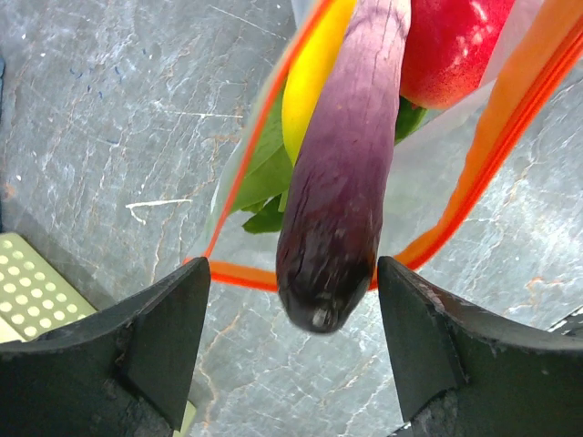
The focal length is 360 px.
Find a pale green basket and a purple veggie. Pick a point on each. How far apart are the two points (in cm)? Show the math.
Pale green basket: pixel (39, 302), depth ≈ 32.5 cm
Purple veggie: pixel (332, 218), depth ≈ 13.6 cm
Gap in the image plane ≈ 26.4 cm
Depth gap = 32.5 - 13.6 = 18.9 cm
Total distance = √(gap in the image plane² + depth gap²) = √(26.4² + 18.9²) = 32.5 cm
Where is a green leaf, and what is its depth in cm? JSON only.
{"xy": [268, 220], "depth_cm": 22.8}
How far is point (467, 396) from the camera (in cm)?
7.0
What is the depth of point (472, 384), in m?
0.068
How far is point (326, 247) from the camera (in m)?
0.135
